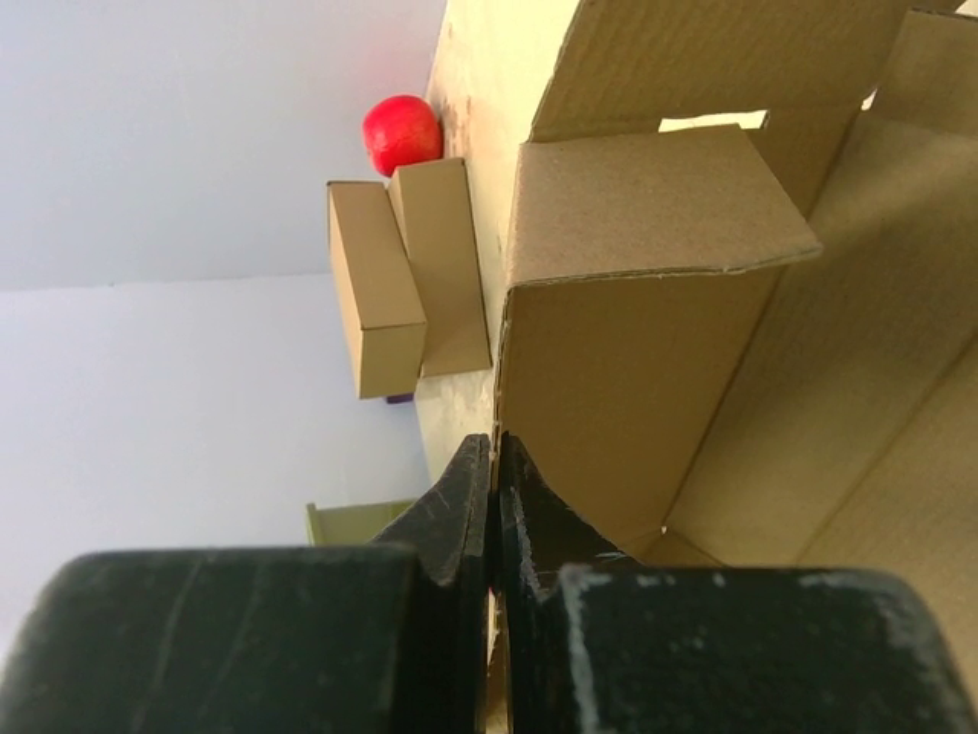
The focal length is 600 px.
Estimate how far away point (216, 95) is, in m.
0.568
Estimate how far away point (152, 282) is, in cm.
84.8
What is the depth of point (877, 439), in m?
0.184
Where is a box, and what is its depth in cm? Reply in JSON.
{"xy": [382, 309], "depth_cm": 46.2}
